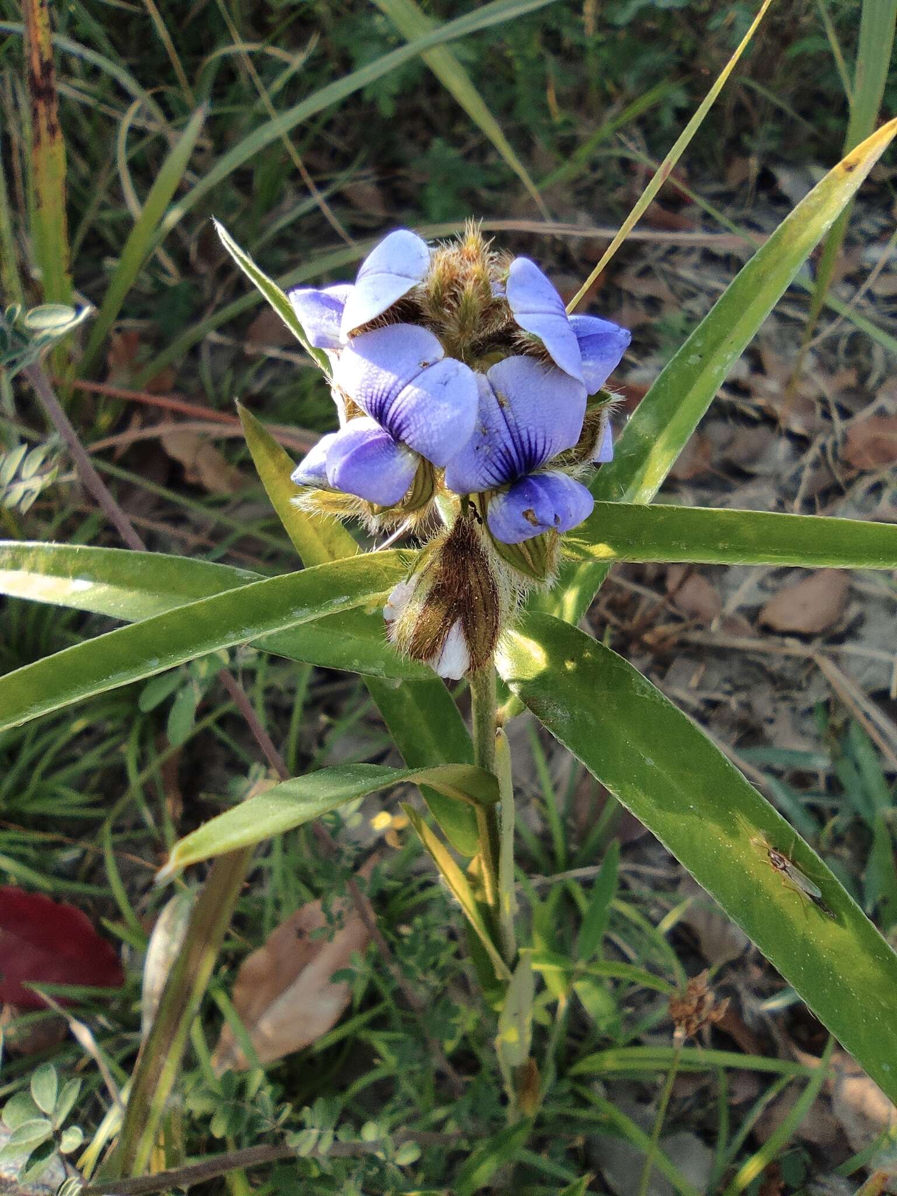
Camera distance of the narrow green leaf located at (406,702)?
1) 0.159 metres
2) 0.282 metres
1) 0.159 metres
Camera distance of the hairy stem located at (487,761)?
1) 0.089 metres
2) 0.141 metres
2) 0.141 metres
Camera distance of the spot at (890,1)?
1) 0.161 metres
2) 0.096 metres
1) 0.161 metres
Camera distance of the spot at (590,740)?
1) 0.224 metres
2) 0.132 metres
2) 0.132 metres
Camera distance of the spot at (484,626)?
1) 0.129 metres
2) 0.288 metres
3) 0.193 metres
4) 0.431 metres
1) 0.129 metres
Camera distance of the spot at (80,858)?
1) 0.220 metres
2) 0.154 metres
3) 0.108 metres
1) 0.220 metres
